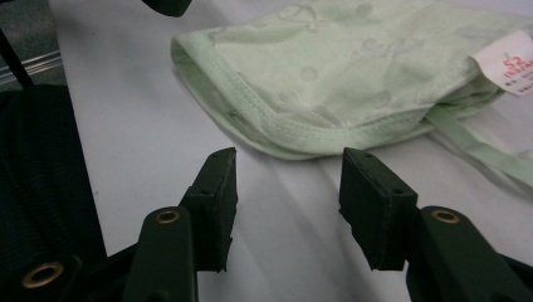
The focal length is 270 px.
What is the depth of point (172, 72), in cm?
15.2
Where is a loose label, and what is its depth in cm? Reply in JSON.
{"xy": [511, 62], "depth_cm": 9.6}
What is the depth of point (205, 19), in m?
0.18
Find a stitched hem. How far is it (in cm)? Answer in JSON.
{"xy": [277, 132], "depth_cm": 9.8}
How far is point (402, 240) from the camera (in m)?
0.07
